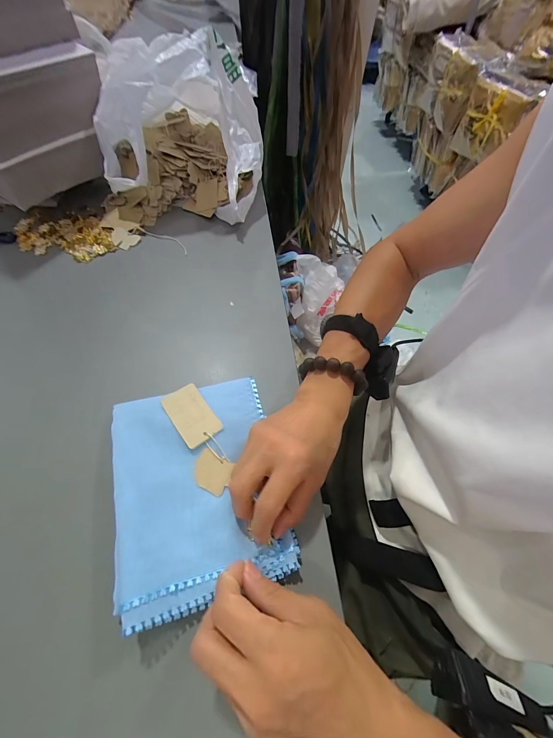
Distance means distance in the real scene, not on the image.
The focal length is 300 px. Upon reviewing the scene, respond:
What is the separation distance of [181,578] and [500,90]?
1786 millimetres

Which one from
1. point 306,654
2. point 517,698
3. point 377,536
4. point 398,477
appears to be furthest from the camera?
point 377,536

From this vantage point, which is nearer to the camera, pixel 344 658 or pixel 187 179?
pixel 344 658

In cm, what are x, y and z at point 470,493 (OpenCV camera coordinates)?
(16.0, 10.3, 24.4)

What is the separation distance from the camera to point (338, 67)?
899 millimetres

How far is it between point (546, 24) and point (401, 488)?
1852mm

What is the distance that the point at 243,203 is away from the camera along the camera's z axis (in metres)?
0.507

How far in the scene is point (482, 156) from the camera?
123.6 centimetres

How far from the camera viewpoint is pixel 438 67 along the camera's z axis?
4.908ft

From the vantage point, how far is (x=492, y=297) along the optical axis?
0.255 m

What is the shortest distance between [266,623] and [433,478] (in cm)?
21.5

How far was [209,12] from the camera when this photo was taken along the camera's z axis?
1201mm

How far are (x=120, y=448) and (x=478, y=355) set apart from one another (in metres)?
0.351

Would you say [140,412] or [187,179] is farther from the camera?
[187,179]

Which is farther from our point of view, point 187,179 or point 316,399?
point 187,179

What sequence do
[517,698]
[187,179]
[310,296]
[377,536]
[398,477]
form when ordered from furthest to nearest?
[310,296], [187,179], [377,536], [398,477], [517,698]

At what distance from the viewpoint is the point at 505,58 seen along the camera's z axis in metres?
1.241

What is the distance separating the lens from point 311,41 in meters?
0.794

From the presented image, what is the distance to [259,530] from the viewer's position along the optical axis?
0.248m

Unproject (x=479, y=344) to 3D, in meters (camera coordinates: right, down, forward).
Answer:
(0.187, -0.022, 0.275)

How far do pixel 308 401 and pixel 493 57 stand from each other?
6.164 feet

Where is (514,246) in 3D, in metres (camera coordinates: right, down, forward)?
(0.183, -0.094, 0.230)

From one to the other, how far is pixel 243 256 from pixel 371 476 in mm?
389
